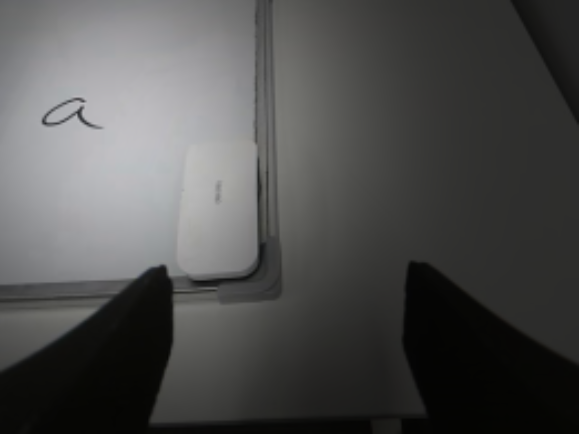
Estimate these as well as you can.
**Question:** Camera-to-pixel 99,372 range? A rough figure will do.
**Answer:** It's 3 inches away.

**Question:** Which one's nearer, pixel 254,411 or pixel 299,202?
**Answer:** Pixel 254,411, I think.

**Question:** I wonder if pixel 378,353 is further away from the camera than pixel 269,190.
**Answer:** no

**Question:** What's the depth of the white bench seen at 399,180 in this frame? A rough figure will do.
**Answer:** The white bench seen at 399,180 sits about 16 inches away.

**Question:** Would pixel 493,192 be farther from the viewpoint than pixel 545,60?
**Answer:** no

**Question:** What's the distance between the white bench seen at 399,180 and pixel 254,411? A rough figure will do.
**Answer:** 9 inches

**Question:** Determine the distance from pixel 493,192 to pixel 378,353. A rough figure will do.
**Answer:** Straight line: 7 inches.

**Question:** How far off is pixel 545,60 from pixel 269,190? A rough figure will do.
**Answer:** Straight line: 14 inches.

